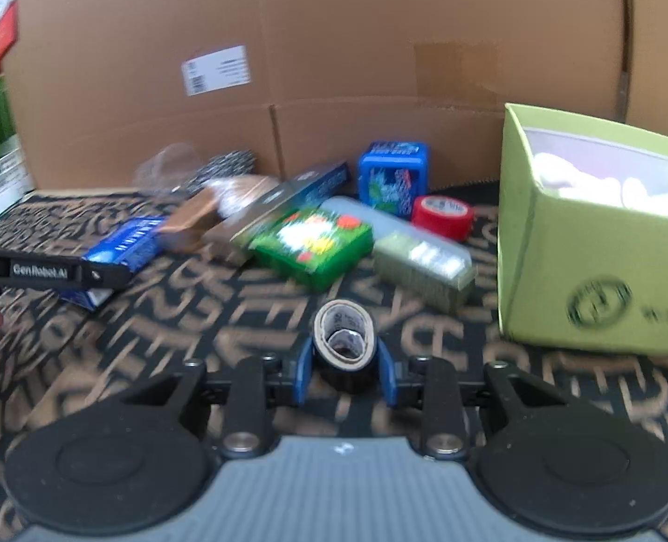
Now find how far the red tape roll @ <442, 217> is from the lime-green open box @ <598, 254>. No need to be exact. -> 130mm
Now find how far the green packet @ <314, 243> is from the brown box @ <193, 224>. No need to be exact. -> 107mm
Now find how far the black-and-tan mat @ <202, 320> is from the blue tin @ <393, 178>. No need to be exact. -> 173mm
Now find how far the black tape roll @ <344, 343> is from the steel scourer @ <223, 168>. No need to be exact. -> 261mm
